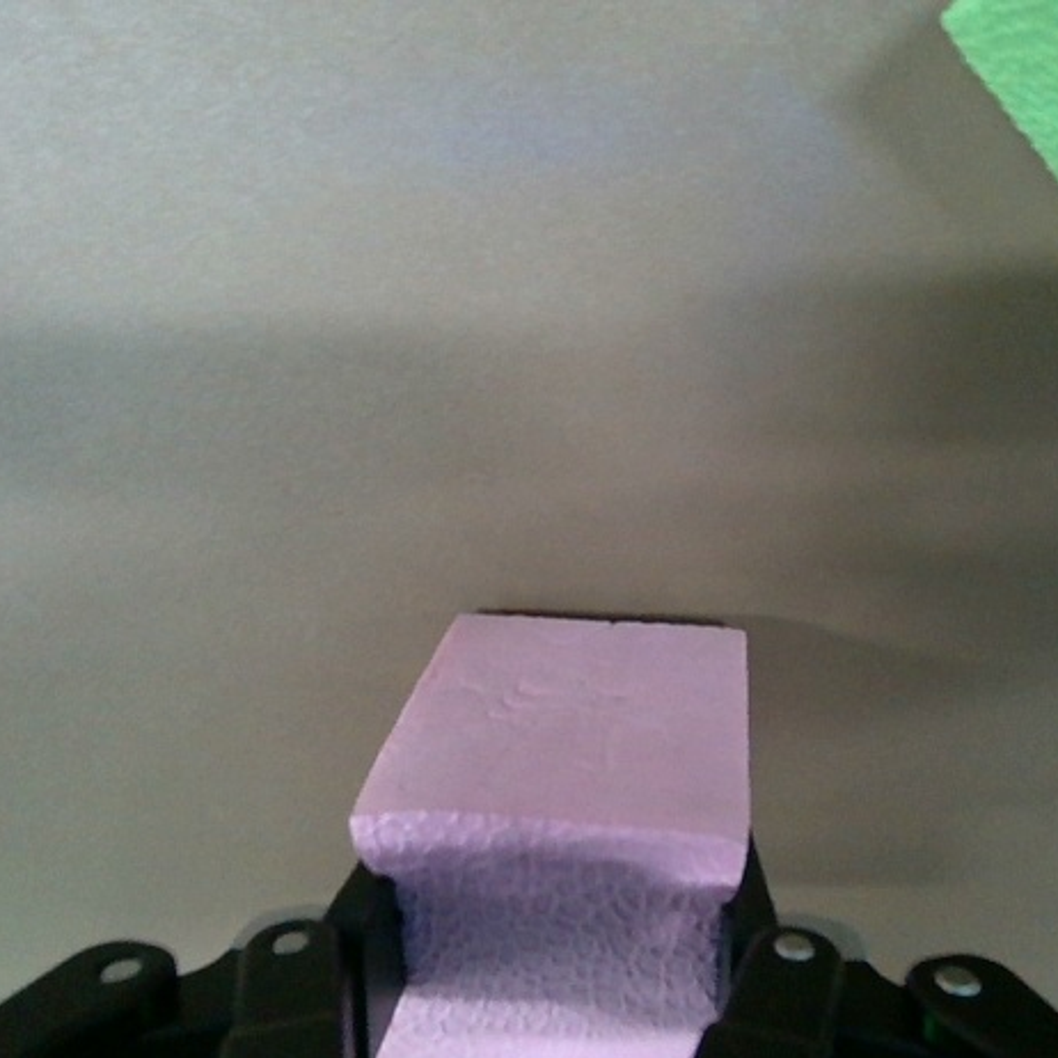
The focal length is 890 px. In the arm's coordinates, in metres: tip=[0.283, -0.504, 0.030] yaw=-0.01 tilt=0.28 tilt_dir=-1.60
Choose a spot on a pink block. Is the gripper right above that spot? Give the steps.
Pink block: pixel (571, 802)
Where the gripper would land: (565, 895)
Offset right in the picture ≈ 0.004 m
Offset up in the picture ≈ 0.039 m
Picture right, in the arm's axes = (cos(yaw), sin(yaw)) = (cos(-0.01), sin(-0.01)) = (1.000, -0.010)
Picture up, in the arm's axes = (-sin(yaw), cos(yaw)) = (0.010, 1.000)
Move = offset right · picture right + offset up · picture up = 0.004 · (1.000, -0.010) + 0.039 · (0.010, 1.000) = (0.004, 0.039) m
Goal = tip + move = (0.283, -0.504) + (0.004, 0.039) = (0.287, -0.465) m
Length of the move = √(0.004² + 0.039²) = 0.039 m
Lined up (within 0.02 m)? 0.039 ≥ 0.02, so no
